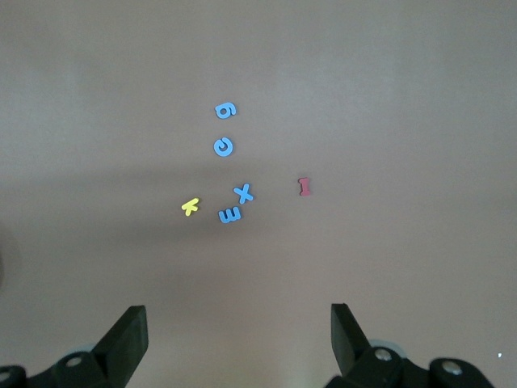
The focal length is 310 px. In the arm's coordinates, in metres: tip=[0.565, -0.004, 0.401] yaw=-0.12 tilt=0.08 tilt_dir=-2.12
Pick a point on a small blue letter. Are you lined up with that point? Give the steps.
Small blue letter: pixel (224, 109)
Going straight down, the gripper lands at: (259, 185)
Offset right in the picture ~ -0.058 m
Offset up in the picture ~ 0.132 m
Picture right, in the arm's axes = (cos(yaw), sin(yaw)) = (cos(-0.12), sin(-0.12)) = (0.993, -0.120)
Picture up, in the arm's axes = (-sin(yaw), cos(yaw)) = (0.120, 0.993)
Move = offset right * picture right + offset up * picture up = -0.058 * (0.993, -0.120) + 0.132 * (0.120, 0.993) = (-0.042, 0.138) m
Target = tip + move = (0.565, -0.004) + (-0.042, 0.138) = (0.523, 0.134) m
Length of the move = sqrt((-0.042)**2 + 0.138**2) = 0.144 m
Lined up (within 0.02 m)? 0.144 >= 0.02, so no
